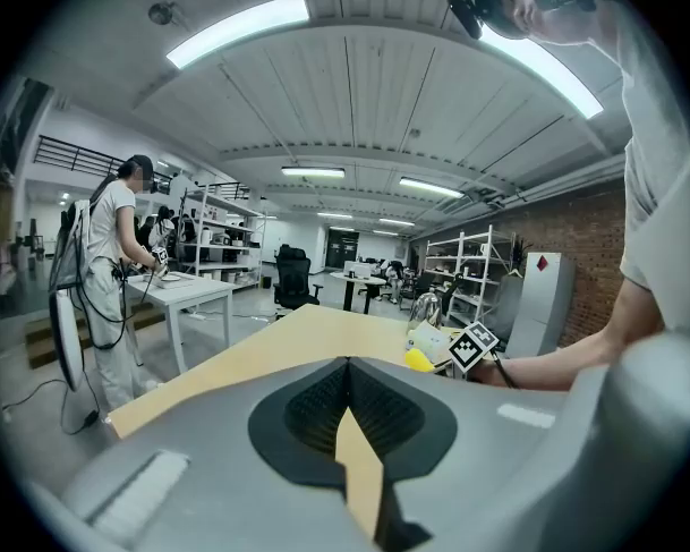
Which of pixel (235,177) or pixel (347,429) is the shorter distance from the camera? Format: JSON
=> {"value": "pixel (347,429)"}
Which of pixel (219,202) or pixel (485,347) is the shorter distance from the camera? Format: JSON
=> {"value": "pixel (485,347)"}
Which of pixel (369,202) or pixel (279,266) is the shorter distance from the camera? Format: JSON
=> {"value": "pixel (279,266)"}
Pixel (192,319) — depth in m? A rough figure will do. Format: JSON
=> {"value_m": 1.9}
